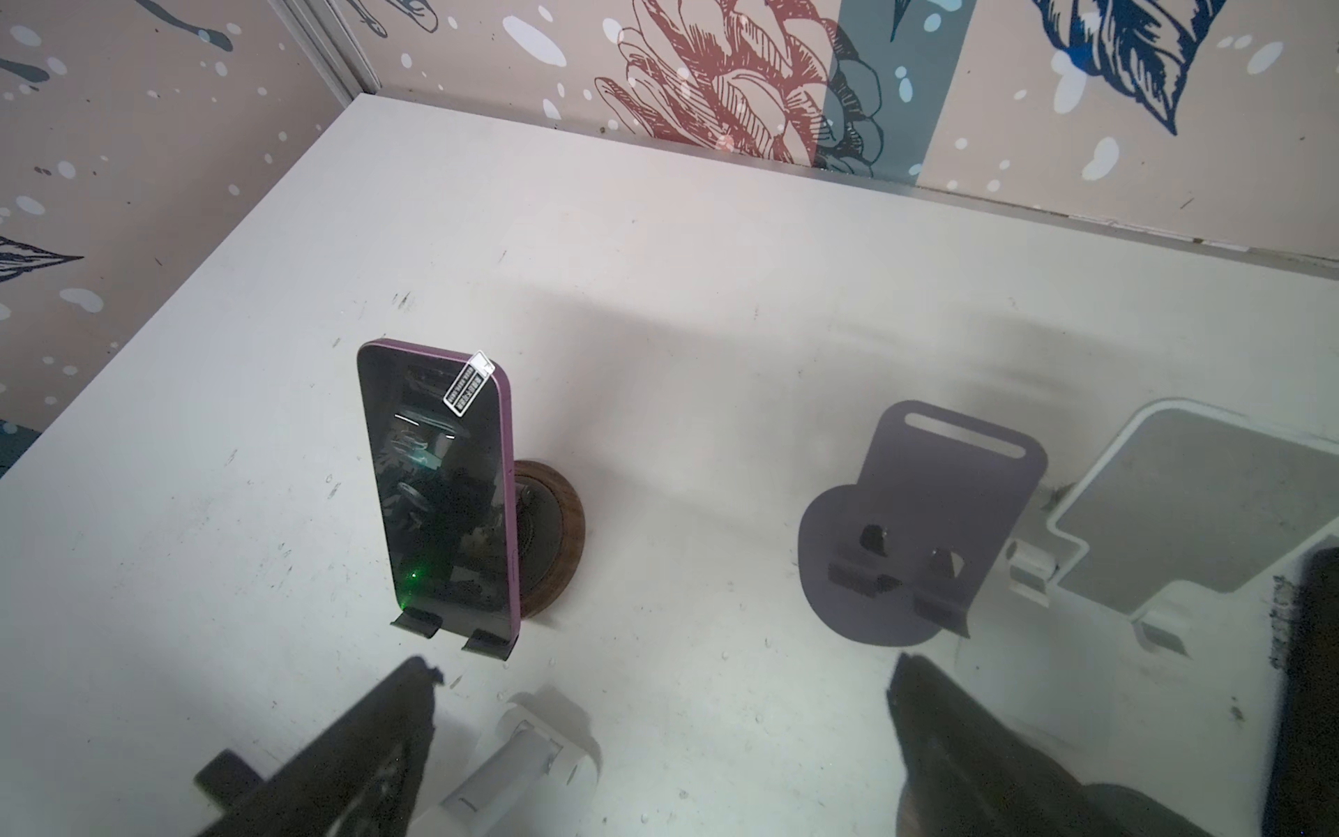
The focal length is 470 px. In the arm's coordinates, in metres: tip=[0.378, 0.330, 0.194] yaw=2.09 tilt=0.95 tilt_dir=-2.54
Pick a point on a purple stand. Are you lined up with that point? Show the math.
Purple stand: at (904, 536)
Going straight down, the gripper lands at: (705, 681)
Gap right in the picture ~ 0.091 m
Gap up in the picture ~ 0.052 m
Picture right, in the arm's axes = (cos(yaw), sin(yaw)) = (cos(2.09), sin(2.09)) = (-0.496, 0.868)
Picture up, in the arm's axes = (-sin(yaw), cos(yaw)) = (-0.868, -0.496)
Move = gap right * picture right + gap up * picture up = 0.091 * (-0.496, 0.868) + 0.052 * (-0.868, -0.496) = (-0.090, 0.053) m
Goal = tip + move = (0.378, 0.330) + (-0.090, 0.053) = (0.288, 0.383) m
Distance to move = sqrt((-0.090)**2 + 0.053**2) = 0.104 m
Lined up (within 0.02 m)? 0.104 >= 0.02, so no
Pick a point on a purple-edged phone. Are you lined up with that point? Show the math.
Purple-edged phone: at (439, 446)
Going straight down, the gripper lands at: (705, 681)
Gap right in the picture ~ -0.110 m
Gap up in the picture ~ 0.084 m
Picture right, in the arm's axes = (cos(yaw), sin(yaw)) = (cos(2.09), sin(2.09)) = (-0.496, 0.868)
Picture up, in the arm's axes = (-sin(yaw), cos(yaw)) = (-0.868, -0.496)
Move = gap right * picture right + gap up * picture up = -0.110 * (-0.496, 0.868) + 0.084 * (-0.868, -0.496) = (-0.018, -0.137) m
Goal = tip + move = (0.378, 0.330) + (-0.018, -0.137) = (0.360, 0.193) m
Distance to move = sqrt((-0.018)**2 + (-0.137)**2) = 0.138 m
Lined up (within 0.02 m)? 0.138 >= 0.02, so no
